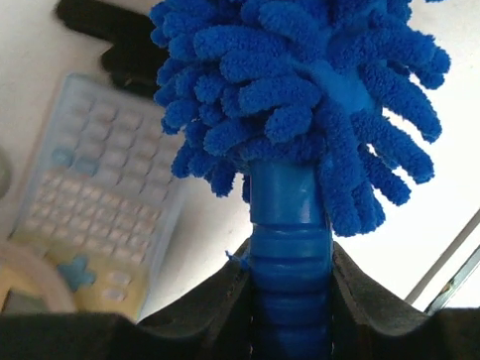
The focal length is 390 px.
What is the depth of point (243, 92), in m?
0.10
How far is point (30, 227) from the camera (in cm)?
20.7
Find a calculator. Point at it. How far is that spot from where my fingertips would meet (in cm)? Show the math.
Where the fingertips would meet: at (291, 247), depth ≈ 14.9 cm
Calculator: at (100, 210), depth ≈ 21.0 cm
Forward = object depth - fingertip depth = 21.0 - 14.9 = 6.1 cm
Right of the fingertips ≈ -10.4 cm
Down from the fingertips ≈ -1.3 cm
Distance = √(forward² + right² + down²) = √(6.1² + (-10.4)² + (-1.3)²) = 12.1 cm
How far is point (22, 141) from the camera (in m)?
0.22
